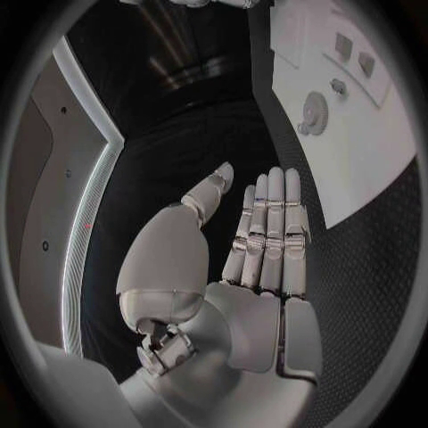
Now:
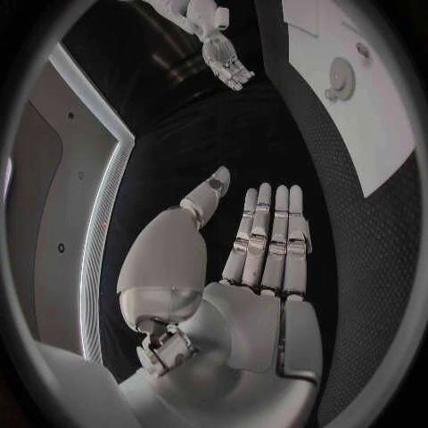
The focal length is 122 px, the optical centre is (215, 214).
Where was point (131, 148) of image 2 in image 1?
[120, 151]
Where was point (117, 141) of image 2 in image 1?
[106, 142]
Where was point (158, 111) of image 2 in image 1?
[150, 116]
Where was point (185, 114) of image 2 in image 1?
[177, 124]
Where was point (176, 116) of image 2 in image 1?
[168, 124]
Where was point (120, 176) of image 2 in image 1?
[107, 179]
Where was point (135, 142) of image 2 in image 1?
[125, 145]
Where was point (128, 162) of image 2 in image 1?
[116, 165]
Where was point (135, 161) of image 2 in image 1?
[123, 166]
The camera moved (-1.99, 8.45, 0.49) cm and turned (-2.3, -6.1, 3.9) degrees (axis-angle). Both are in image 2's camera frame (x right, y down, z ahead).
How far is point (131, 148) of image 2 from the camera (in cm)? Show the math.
In image 1: (120, 151)
Lens distortion: too large to triangulate
Depth by eye ≈ 147.5 cm
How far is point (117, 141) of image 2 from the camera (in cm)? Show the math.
In image 1: (106, 142)
Lens distortion: too large to triangulate
Depth by eye ≈ 124.1 cm
